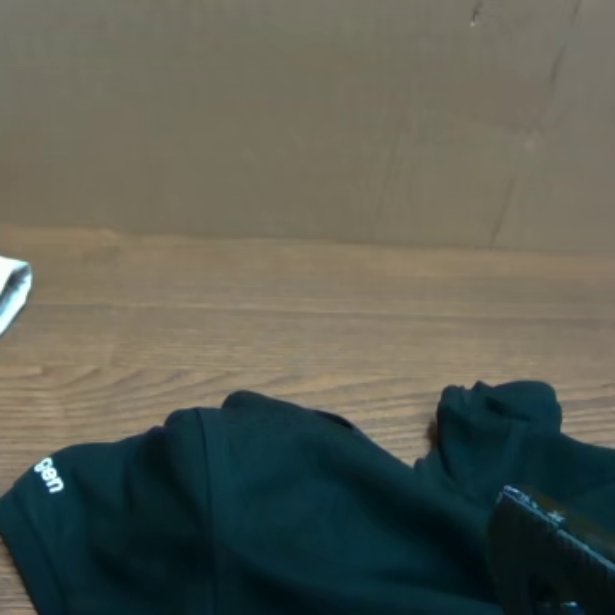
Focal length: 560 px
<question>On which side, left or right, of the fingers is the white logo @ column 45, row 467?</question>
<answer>Left</answer>
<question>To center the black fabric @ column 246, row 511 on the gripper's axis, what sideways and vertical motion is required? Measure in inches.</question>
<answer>Right by 0.3in and down by 3.7in</answer>
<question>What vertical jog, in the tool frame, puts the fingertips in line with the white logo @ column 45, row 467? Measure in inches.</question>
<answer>Down by 4.8in</answer>
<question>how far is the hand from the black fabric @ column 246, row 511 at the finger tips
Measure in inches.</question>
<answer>5.1in</answer>
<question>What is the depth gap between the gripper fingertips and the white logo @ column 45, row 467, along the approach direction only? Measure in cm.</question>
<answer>14.4cm</answer>
